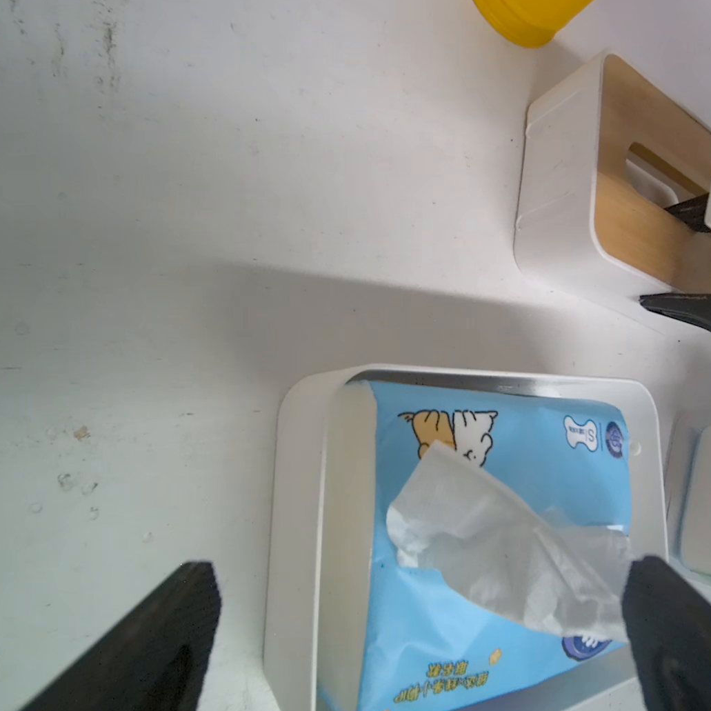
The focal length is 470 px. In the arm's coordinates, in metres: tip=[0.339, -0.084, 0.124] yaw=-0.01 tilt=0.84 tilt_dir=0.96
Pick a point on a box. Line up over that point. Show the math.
Box: at (555, 196)
Going straight down, the gripper lands at: (279, 499)
Gap right in the picture: about 0.138 m
Gap up in the picture: about 0.143 m
Picture right, in the arm's axes = (cos(yaw), sin(yaw)) = (cos(-0.01), sin(-0.01)) = (1.000, -0.010)
Picture up, in the arm's axes = (-sin(yaw), cos(yaw)) = (0.010, 1.000)
Move = gap right * picture right + gap up * picture up = 0.138 * (1.000, -0.010) + 0.143 * (0.010, 1.000) = (0.139, 0.142) m
Goal = tip + move = (0.339, -0.084) + (0.139, 0.142) = (0.478, 0.058) m
Distance to move = sqrt(0.139^2 + 0.142^2) = 0.199 m
Lined up to begin with (within 0.02 m)? 0.199 >= 0.02, so no
